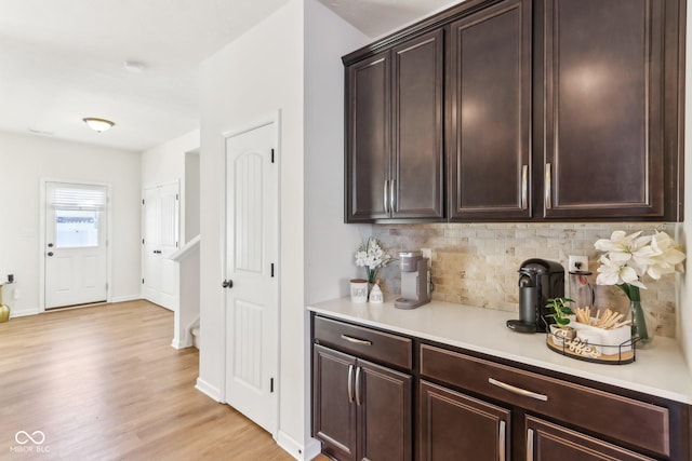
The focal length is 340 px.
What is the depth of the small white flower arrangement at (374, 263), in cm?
223.6
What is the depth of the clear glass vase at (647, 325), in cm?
140.5
